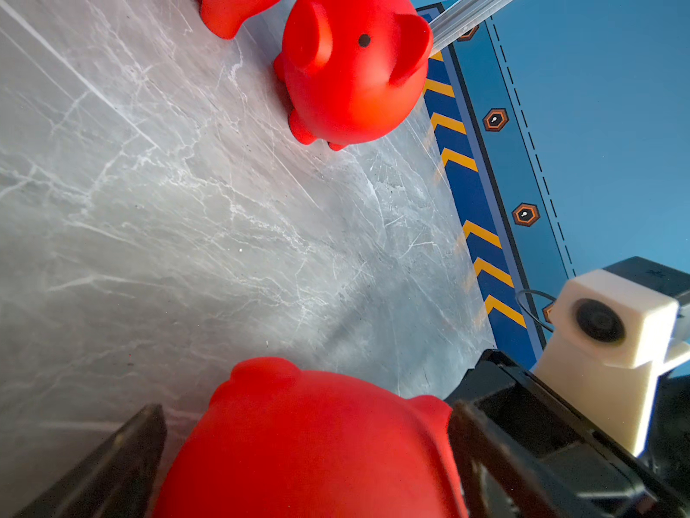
Operator: Is the red piggy bank at (351, 63) sitting left or right of the fingertips?
Options: left | right
Robot: right
Operator: To aim straight at the red piggy bank at (351, 63), how far up or down in the gripper's own frame should the gripper travel?
Options: up 10.5 cm | down 10.5 cm
Robot: up 10.5 cm
Operator: how far in front of the tool tip is the red piggy bank at (351, 63), along the approach
Options: 28.2 cm | 14.3 cm
Robot: 14.3 cm
